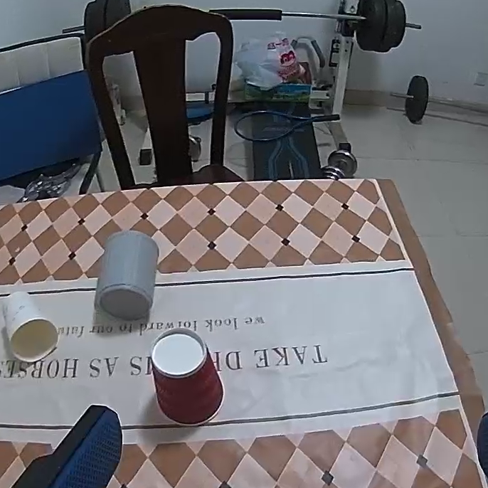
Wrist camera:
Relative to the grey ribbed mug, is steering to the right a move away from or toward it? Away from
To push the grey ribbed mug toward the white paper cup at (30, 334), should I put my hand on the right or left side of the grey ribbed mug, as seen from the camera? Right
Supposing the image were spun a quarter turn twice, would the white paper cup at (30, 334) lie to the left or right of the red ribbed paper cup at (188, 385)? Right
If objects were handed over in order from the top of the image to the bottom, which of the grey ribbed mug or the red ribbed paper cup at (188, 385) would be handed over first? The grey ribbed mug
